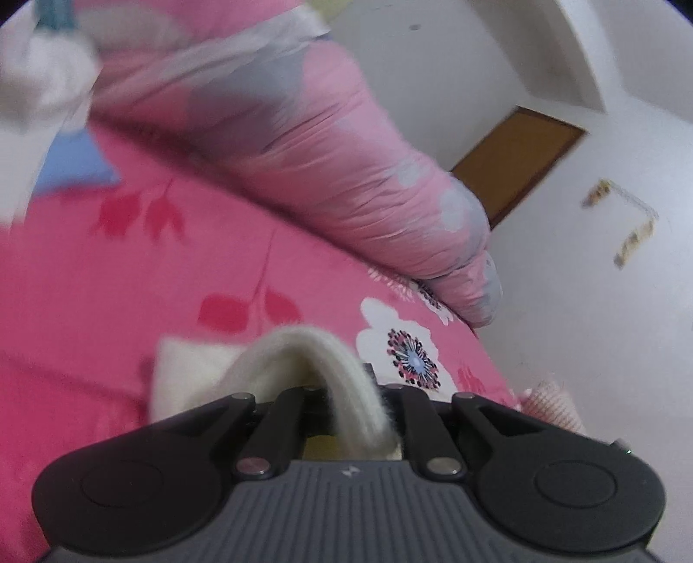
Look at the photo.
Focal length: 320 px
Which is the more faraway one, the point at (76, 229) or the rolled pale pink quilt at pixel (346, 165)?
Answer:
rolled pale pink quilt at pixel (346, 165)
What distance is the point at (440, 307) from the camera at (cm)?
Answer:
85.8
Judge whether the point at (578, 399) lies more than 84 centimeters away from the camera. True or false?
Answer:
True
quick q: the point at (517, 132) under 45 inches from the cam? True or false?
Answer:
False
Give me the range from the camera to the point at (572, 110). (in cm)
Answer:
174.5
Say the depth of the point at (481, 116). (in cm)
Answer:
225.3
